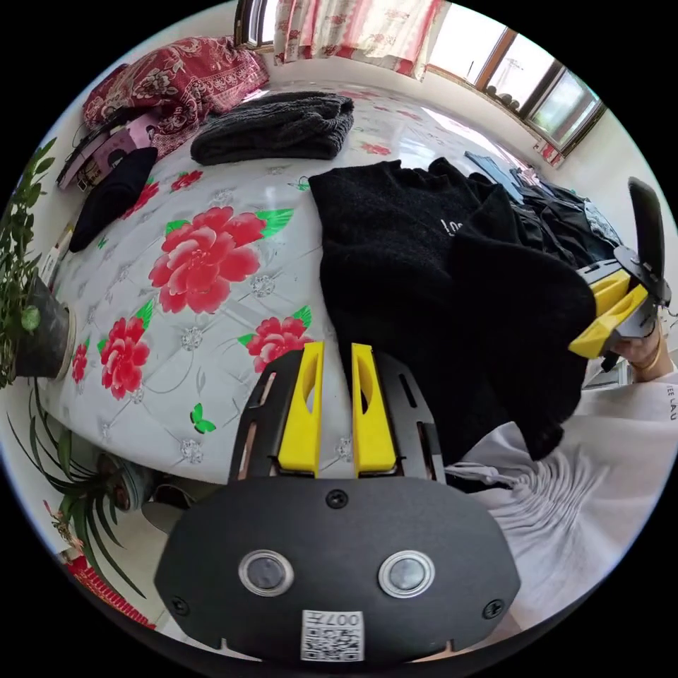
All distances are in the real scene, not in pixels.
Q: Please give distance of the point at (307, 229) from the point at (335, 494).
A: Just about 35cm.
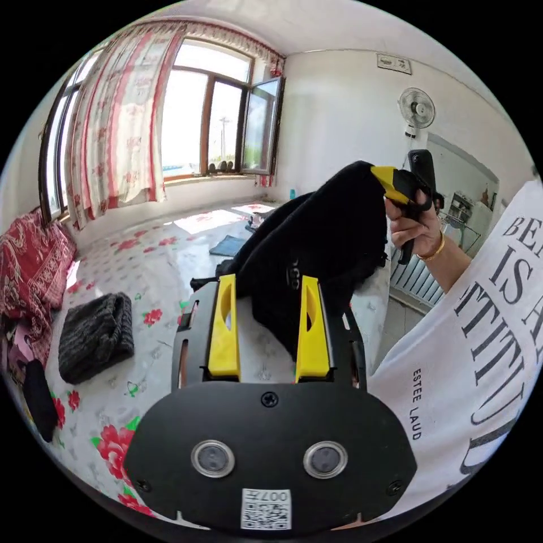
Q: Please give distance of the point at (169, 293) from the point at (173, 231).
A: Just about 88cm.
